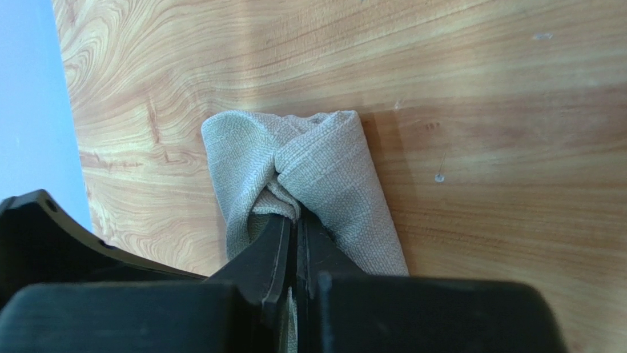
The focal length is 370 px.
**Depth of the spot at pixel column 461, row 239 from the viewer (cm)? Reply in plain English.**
11.3 centimeters from the camera.

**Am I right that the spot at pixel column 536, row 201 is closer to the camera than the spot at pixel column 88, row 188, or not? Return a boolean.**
True

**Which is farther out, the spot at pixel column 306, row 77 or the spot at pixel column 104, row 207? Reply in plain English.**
The spot at pixel column 104, row 207 is more distant.

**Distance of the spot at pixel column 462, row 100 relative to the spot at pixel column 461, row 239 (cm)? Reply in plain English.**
About 4.1 centimeters apart.

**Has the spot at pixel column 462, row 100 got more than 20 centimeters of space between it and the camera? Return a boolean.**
False

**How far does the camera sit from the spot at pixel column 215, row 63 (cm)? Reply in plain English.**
That's 20.0 centimeters.

